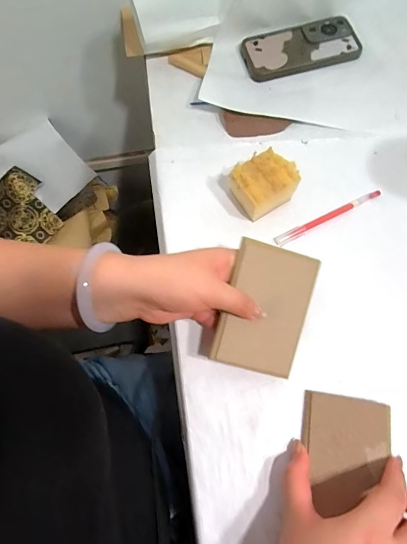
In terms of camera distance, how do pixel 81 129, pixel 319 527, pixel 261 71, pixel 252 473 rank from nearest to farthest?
pixel 319 527
pixel 252 473
pixel 261 71
pixel 81 129

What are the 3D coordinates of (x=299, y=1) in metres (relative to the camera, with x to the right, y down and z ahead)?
(0.137, -0.385, 0.494)

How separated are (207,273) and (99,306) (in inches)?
4.07

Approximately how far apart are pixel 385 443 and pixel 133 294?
26.9 centimetres

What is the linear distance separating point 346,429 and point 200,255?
0.709 feet

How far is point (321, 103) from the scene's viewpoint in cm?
47.5

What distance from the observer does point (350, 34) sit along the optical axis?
505mm

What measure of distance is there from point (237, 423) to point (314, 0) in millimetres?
576

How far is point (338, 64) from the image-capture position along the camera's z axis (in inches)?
19.56

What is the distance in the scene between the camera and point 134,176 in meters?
0.873

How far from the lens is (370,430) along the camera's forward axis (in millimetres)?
327

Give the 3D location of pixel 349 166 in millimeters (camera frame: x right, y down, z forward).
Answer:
(186, -135, 441)

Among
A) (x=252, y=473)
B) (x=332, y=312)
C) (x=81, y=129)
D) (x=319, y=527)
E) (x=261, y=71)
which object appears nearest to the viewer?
(x=319, y=527)

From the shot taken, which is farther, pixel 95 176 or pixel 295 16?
pixel 95 176

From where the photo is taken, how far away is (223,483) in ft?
1.087

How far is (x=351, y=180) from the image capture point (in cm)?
43.3

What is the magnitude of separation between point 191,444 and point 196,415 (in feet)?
0.088

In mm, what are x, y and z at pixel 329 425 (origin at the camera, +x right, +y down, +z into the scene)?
(122, 147, 333)

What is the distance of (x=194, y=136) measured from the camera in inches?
18.39

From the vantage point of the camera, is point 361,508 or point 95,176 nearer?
point 361,508

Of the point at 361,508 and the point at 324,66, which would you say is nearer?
the point at 361,508

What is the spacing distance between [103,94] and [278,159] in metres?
0.446

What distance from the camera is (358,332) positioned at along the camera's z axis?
37.8cm
